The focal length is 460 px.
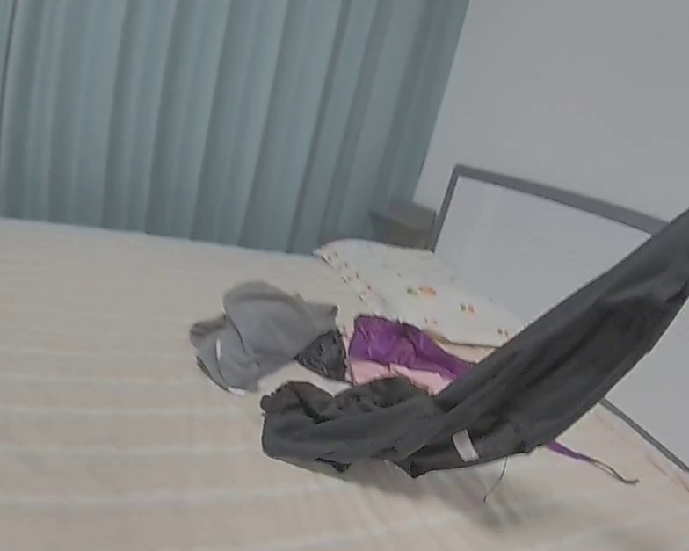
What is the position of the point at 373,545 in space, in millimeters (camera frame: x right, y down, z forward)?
(38, 280, 427)

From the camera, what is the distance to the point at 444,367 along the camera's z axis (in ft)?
2.535

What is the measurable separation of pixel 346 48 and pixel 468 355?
131.8 cm

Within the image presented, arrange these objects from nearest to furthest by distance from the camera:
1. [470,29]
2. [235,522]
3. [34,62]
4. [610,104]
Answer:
[235,522]
[610,104]
[34,62]
[470,29]

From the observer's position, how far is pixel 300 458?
1.728 feet

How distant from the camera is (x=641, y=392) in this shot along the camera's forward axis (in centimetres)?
92.6

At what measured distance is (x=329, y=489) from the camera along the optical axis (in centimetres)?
49.5

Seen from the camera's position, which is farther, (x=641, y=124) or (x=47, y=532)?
(x=641, y=124)

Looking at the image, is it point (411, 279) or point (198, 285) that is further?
point (411, 279)

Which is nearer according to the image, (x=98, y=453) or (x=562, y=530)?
(x=98, y=453)

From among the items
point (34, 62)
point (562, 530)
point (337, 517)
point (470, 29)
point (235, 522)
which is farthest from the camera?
point (470, 29)

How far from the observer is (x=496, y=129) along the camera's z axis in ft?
5.308

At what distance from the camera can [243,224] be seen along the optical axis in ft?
6.056

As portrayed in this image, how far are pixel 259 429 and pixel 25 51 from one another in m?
1.642

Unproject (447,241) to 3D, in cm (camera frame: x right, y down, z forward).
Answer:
(38.3, -13.1, 171.7)

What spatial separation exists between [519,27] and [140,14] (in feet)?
4.366

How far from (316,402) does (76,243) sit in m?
0.914

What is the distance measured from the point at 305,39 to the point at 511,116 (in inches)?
31.63

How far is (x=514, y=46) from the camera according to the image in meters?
1.572

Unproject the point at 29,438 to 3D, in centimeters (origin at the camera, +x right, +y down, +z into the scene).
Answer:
(-35.0, 17.3, 40.7)

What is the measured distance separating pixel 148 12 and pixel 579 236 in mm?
1576

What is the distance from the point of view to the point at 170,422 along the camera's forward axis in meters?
0.523

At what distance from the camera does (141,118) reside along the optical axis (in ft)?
5.174
